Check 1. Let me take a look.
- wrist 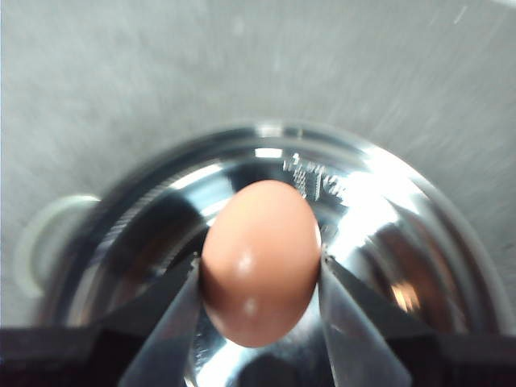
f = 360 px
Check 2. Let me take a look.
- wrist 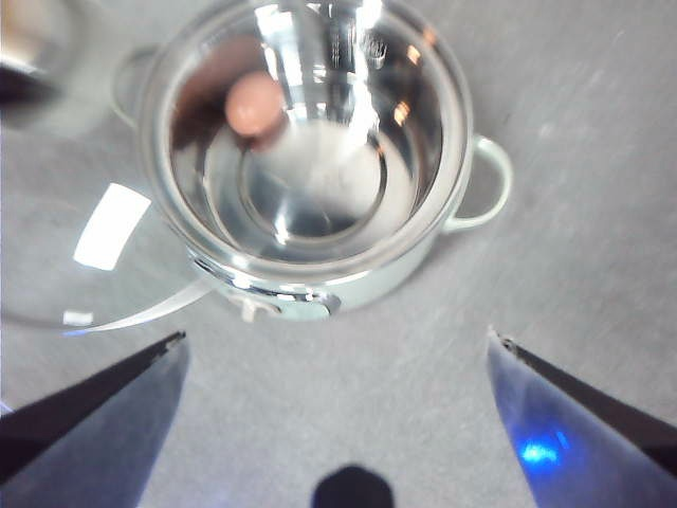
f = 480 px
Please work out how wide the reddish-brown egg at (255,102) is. 5.5 centimeters
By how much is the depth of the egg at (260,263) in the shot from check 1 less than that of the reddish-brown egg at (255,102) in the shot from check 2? 28.6 centimeters
